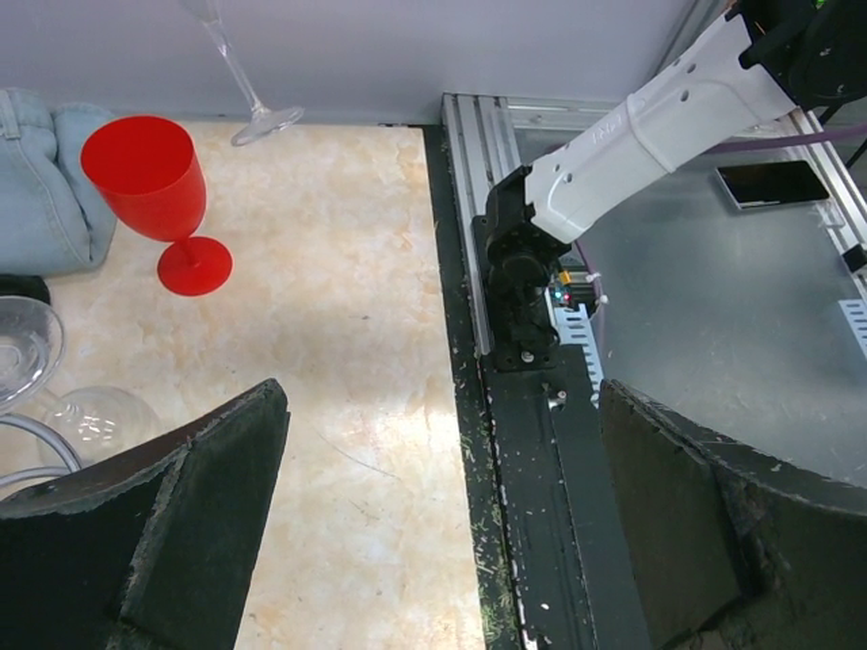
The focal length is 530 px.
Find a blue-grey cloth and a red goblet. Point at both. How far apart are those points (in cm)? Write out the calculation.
Blue-grey cloth: pixel (58, 222), depth ≈ 51.0 cm
Red goblet: pixel (140, 161), depth ≈ 44.5 cm
Difference in the image plane ≈ 12.3 cm
Depth difference = 51.0 − 44.5 = 6.5 cm
Straight-line distance = √(difference in the image plane² + depth difference²) = √(12.3² + 6.5²) = 13.9 cm
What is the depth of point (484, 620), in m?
0.448
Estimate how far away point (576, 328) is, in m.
0.588
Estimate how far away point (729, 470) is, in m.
0.083
